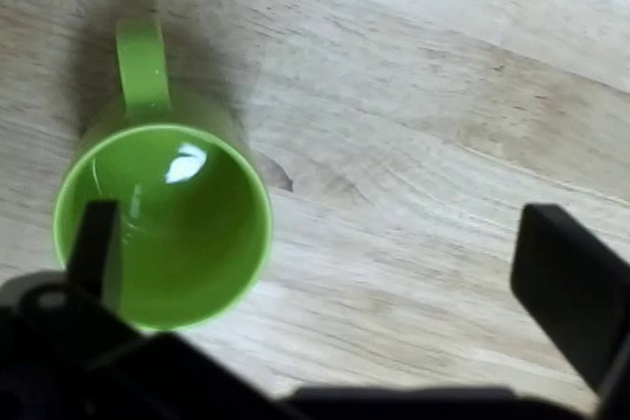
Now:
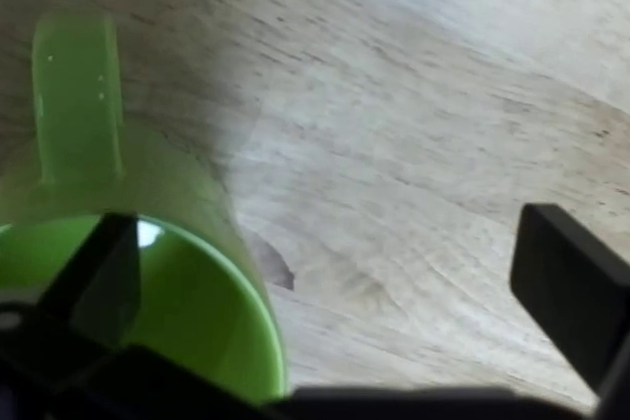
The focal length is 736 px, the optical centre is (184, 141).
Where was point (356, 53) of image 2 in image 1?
[322, 27]
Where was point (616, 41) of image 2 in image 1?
[502, 4]
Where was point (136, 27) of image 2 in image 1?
[174, 21]
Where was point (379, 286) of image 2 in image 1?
[352, 186]
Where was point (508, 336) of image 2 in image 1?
[447, 215]
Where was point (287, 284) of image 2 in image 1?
[288, 188]
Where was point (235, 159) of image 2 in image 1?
[246, 104]
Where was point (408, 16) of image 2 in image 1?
out of view
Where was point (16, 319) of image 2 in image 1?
on the gripper
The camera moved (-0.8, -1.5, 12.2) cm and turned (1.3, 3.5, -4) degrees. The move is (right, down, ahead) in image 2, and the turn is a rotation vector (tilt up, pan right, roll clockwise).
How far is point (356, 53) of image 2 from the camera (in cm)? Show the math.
In image 1: (322, 27)
Lens distortion: small
Corrected for the turn = (322, 27) rotated by (-1.3, -3.5, 4) degrees = (283, 53)
Parallax in x = 283 - 356 = -73 px
Pixels from centre = 283 - 184 = 99 px
Depth = (focal length · move right - pixels from centre · move ahead) / parallax = (736 · (-0.8) - 99 · 12.2) / (-73) = (-588.8 - 1207.8) / (-73) = -1796.6 / (-73) = 24.6 cm
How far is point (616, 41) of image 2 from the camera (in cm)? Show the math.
In image 1: (502, 4)
Lens distortion: small
Corrected for the turn = (502, 4) rotated by (-1.3, -3.5, 4) degrees = (457, 45)
Parallax in x = 457 - 616 = -159 px
Pixels from centre = 457 - 184 = 273 px
Depth = (focal length · move right - pixels from centre · move ahead) / parallax = (736 · (-0.8) - 273 · 12.2) / (-159) = (-588.8 - 3330.6) / (-159) = -3919.4 / (-159) = 24.7 cm
